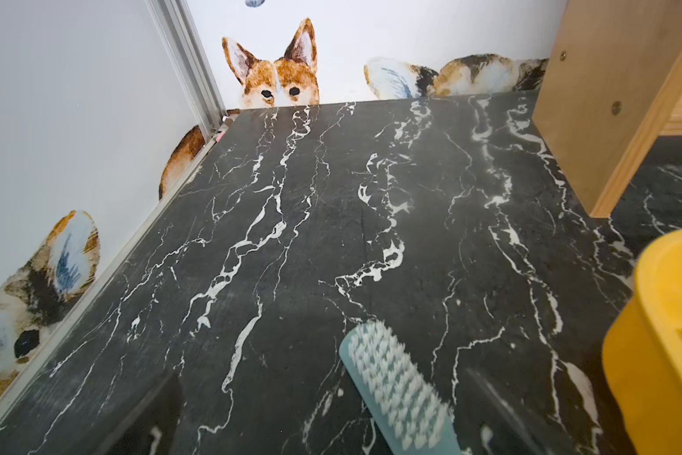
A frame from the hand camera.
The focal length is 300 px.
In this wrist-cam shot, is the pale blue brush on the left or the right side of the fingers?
Easy: right.

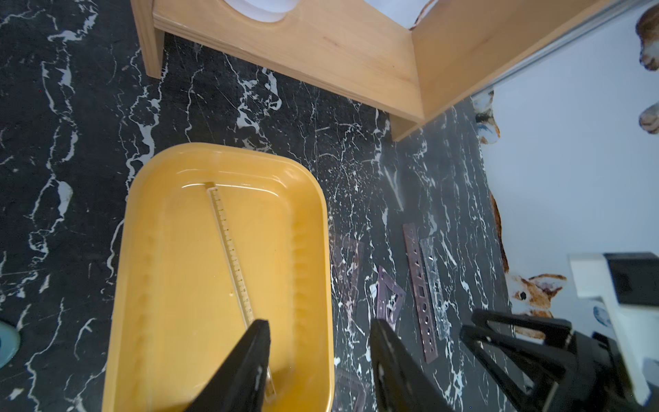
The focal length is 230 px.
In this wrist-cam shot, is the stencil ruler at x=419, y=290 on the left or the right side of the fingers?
Easy: right.

